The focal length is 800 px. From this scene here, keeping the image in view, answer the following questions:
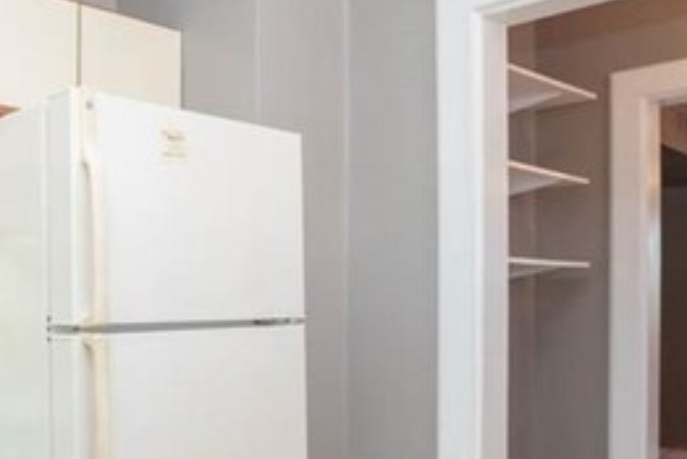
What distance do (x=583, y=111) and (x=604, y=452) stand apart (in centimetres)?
148

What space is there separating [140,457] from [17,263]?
1.74 feet

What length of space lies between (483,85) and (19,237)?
4.63 feet

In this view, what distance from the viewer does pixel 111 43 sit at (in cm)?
238

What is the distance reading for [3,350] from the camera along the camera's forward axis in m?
1.76

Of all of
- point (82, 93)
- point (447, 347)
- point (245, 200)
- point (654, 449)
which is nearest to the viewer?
point (82, 93)

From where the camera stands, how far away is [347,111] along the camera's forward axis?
2.78 m

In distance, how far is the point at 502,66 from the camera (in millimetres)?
2589

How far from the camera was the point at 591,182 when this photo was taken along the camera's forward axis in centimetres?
385

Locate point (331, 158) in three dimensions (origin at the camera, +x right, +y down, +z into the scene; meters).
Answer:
(-0.06, -0.22, 2.70)

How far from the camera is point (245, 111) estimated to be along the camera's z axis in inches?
96.4

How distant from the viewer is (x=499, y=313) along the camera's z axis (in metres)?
2.51

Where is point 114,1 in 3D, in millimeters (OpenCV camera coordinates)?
(-836, -830, 2877)

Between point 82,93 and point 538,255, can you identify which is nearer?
point 82,93

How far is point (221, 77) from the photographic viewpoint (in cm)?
252

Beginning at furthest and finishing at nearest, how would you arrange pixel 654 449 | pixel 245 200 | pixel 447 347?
pixel 654 449 → pixel 447 347 → pixel 245 200

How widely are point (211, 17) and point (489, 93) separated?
2.85 ft

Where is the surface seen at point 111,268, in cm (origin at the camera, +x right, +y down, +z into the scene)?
(-50, 8, 168)

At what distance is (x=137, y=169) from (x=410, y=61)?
1.16 meters

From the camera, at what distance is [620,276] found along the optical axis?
3.70 metres

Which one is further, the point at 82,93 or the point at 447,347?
the point at 447,347

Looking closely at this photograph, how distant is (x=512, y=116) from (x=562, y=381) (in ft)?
3.88

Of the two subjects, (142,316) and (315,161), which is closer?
(142,316)
